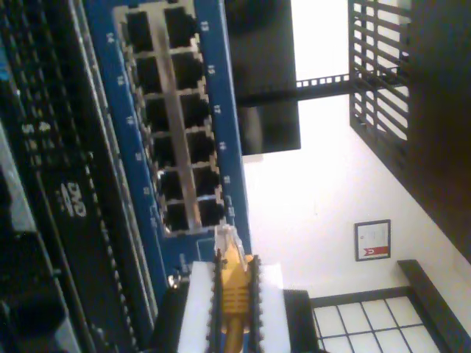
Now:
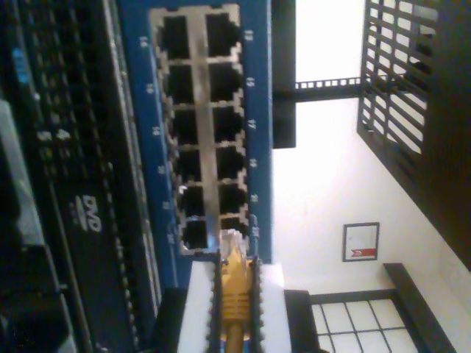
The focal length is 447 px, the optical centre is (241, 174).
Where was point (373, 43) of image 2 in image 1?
[359, 37]
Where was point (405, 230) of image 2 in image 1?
[417, 226]
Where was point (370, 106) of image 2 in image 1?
[361, 99]
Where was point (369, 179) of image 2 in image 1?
[376, 176]
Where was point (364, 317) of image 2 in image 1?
[381, 316]
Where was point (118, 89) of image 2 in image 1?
[90, 82]
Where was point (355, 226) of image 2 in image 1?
[366, 225]
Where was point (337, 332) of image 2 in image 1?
[355, 333]
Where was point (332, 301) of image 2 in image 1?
[348, 301]
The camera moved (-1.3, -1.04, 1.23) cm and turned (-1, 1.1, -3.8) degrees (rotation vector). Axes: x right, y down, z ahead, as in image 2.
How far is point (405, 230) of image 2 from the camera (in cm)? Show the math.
Same point in image 1: (417, 226)
Lens distortion: small
Corrected for the turn = (417, 226) rotated by (1, -1.1, 3.8) degrees = (403, 229)
Shift in x = 403 − 405 = -2 px, too small to triangulate
Estimated depth ≈ 350.2 cm
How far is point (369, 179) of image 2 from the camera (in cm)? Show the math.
Same point in image 1: (376, 176)
Lens distortion: small
Corrected for the turn = (376, 176) rotated by (1, -1.1, 3.8) degrees = (367, 177)
Shift in x = 367 − 369 = -2 px, too small to triangulate
Estimated depth ≈ 315.1 cm
